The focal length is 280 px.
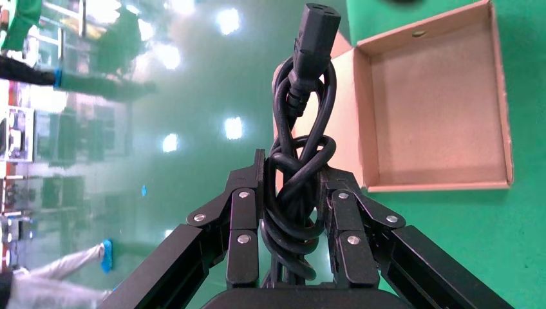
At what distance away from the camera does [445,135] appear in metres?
0.419

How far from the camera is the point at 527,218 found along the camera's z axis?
0.368 m

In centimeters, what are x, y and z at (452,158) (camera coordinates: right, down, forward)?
(26.6, 0.1, 41.4)

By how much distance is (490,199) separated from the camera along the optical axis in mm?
391

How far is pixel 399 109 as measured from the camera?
18.19 inches

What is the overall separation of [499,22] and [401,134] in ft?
0.654

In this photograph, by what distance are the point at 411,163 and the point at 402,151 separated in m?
0.025

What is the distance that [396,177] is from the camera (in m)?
0.461

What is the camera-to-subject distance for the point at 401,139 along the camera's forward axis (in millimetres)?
459

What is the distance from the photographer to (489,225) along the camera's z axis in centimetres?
39.1

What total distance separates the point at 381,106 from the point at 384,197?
0.157 meters

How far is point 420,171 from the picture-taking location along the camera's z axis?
1.440ft

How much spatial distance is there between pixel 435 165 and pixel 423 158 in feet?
0.068

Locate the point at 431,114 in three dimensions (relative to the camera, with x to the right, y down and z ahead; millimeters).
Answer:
(245, -68, 432)

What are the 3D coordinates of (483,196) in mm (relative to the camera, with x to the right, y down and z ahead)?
(299, 55, 397)

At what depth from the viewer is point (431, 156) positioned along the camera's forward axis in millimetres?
430
